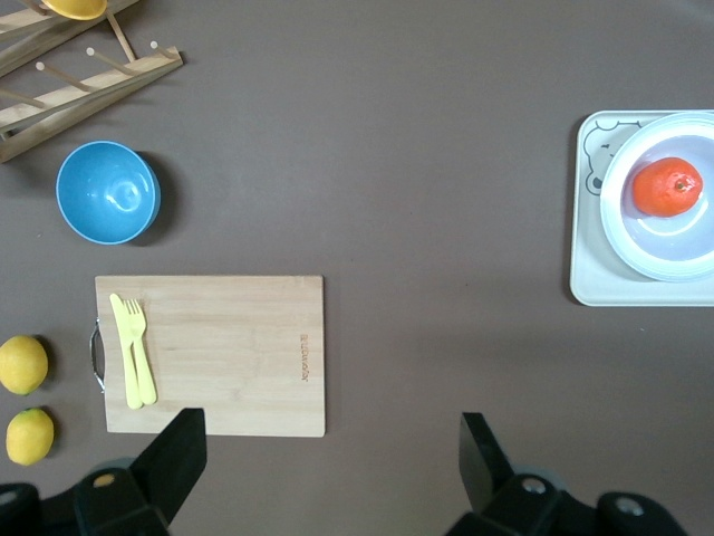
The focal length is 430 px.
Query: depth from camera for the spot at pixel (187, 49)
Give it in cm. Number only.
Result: 59.3
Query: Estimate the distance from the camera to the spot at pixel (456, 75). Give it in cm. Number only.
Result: 58.6
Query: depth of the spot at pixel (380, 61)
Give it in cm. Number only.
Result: 58.7
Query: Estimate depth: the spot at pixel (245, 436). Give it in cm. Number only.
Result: 65.1
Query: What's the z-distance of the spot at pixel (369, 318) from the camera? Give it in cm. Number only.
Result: 62.7
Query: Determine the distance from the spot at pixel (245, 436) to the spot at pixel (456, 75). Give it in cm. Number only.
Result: 60.2
